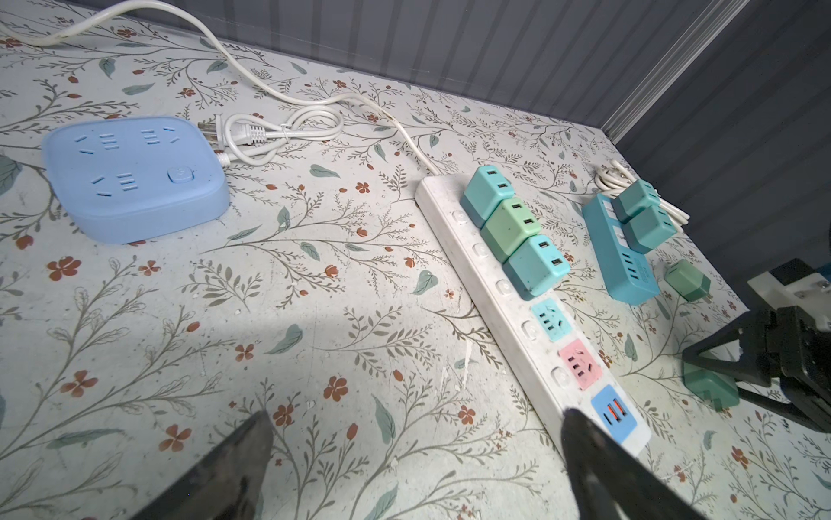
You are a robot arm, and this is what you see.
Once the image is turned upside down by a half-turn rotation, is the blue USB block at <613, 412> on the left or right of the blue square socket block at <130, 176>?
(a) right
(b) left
b

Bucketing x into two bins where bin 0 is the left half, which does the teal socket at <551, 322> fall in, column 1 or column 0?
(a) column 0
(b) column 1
b

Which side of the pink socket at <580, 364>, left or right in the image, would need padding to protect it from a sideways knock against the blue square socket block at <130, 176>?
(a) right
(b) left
b

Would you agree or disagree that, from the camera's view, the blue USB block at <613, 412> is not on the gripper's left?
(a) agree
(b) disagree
a

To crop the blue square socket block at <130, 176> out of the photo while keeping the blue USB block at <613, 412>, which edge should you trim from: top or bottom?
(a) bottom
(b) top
b

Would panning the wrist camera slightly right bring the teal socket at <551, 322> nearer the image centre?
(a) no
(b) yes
b

